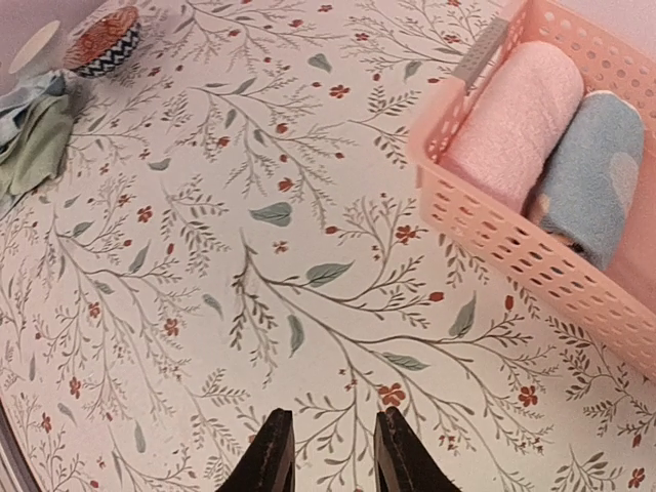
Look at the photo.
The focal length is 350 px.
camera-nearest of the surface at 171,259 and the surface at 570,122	The surface at 570,122
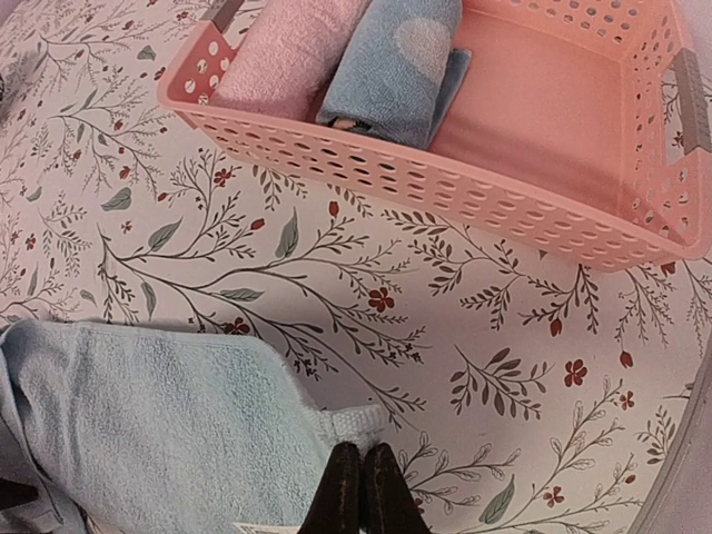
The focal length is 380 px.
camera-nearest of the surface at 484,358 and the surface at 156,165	The surface at 484,358
